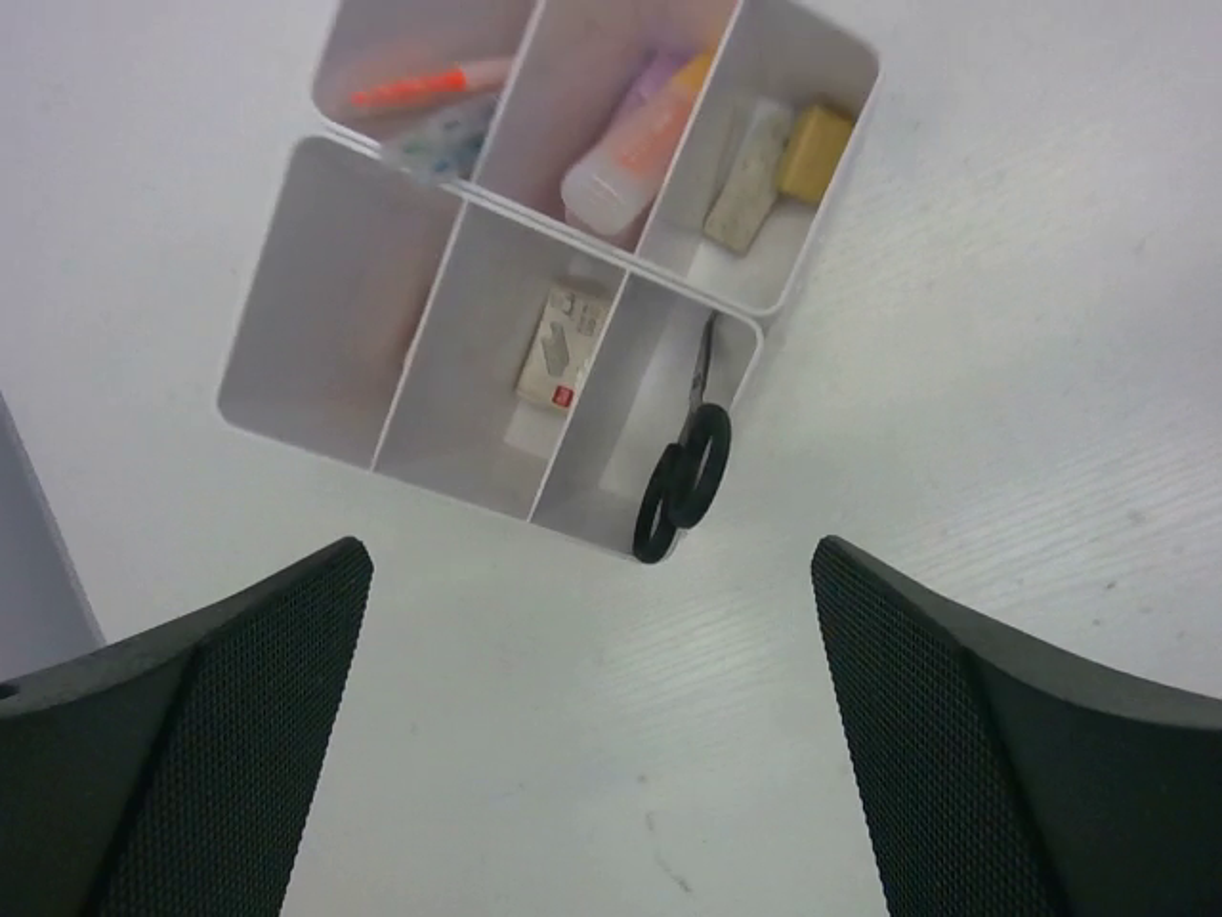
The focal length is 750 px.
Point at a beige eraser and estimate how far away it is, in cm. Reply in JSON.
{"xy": [749, 195], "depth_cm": 30.6}
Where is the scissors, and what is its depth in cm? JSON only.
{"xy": [684, 478], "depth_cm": 24.8}
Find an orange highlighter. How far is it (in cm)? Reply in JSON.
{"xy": [478, 75], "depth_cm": 23.7}
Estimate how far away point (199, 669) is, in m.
0.090
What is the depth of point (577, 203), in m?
0.220
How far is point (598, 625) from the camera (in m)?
0.351
